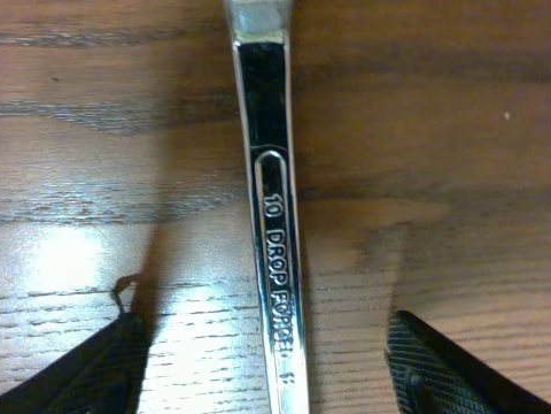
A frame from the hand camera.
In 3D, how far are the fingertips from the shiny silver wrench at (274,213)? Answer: 36 mm from the fingertips.
